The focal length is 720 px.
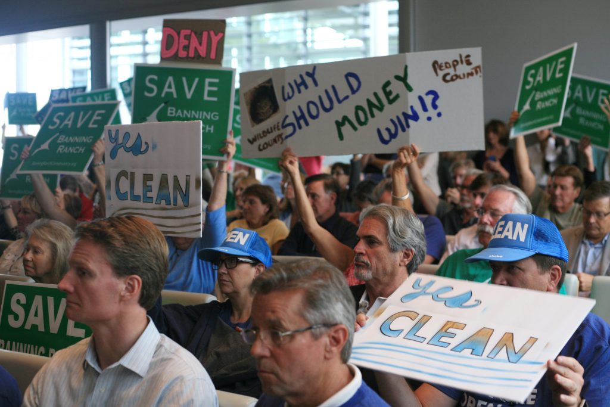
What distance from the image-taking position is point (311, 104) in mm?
4051

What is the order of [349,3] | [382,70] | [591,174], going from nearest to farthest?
[382,70], [591,174], [349,3]

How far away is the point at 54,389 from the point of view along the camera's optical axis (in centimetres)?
192

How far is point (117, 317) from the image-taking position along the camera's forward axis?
6.25 feet

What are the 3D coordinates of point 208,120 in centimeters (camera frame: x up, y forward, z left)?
(49, 426, 57)

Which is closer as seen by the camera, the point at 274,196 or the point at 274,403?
the point at 274,403

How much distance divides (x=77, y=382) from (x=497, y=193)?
7.94 ft

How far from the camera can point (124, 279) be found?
6.30 feet

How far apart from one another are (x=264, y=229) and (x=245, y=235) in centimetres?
219

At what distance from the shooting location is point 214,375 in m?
2.60

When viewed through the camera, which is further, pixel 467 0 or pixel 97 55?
pixel 97 55

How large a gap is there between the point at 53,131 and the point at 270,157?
1939 millimetres

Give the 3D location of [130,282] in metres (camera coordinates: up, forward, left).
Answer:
(-0.21, 1.92, 0.47)

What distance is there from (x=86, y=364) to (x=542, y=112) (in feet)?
14.1

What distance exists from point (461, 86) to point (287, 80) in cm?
99

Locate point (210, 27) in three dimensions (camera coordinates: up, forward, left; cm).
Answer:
(109, 446, 59)

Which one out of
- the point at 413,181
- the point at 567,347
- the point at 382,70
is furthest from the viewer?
the point at 413,181

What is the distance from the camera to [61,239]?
3.66 metres

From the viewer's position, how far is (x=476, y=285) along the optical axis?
5.65 feet

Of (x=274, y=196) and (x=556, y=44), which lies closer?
(x=274, y=196)

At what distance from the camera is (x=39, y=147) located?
16.9ft

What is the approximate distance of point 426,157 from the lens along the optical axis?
6.95 meters

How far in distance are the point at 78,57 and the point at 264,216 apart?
8251 millimetres
